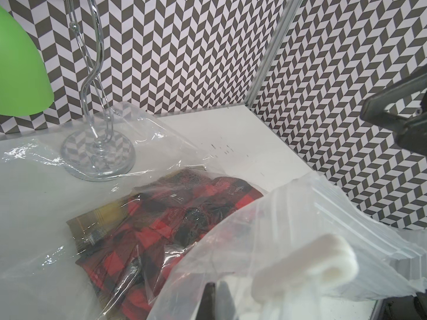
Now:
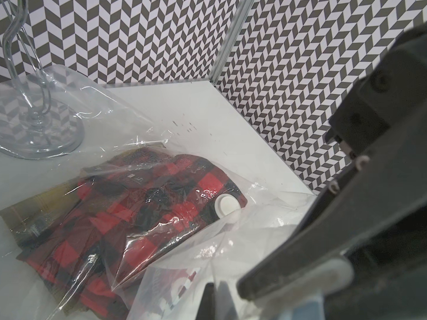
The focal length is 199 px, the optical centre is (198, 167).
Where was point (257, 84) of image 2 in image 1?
[294, 105]
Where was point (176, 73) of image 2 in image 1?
[213, 100]
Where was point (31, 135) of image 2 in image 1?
[93, 160]
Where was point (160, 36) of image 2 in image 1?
[201, 69]
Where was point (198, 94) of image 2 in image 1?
[235, 118]
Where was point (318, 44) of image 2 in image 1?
[361, 63]
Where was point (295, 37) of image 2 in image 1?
[336, 58]
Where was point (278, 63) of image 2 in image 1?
[318, 84]
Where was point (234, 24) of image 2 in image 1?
[270, 51]
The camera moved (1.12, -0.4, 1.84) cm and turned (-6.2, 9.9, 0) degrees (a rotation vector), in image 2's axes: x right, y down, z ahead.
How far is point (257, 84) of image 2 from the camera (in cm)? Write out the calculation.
In image 1: (294, 105)
Lens distortion: small, but non-square pixels can throw off triangulation
Depth: about 75.9 cm
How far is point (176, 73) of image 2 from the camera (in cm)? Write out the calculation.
In image 1: (213, 100)
Lens distortion: small, but non-square pixels can throw off triangulation
Depth: about 71.7 cm
